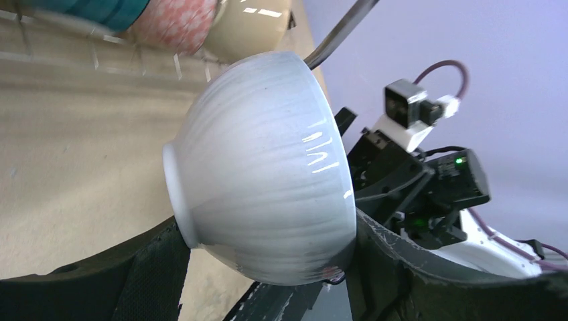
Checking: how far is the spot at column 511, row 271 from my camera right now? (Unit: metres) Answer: Close to 0.435 m.
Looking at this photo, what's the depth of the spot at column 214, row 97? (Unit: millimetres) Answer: Estimated at 110 mm.
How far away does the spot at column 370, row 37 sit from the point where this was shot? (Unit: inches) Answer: 26.0 in, roughly.
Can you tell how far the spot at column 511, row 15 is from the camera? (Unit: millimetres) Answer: It's 540 mm away.
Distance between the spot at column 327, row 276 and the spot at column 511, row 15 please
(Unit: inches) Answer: I get 26.5 in.
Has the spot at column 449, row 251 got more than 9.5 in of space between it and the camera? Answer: Yes.
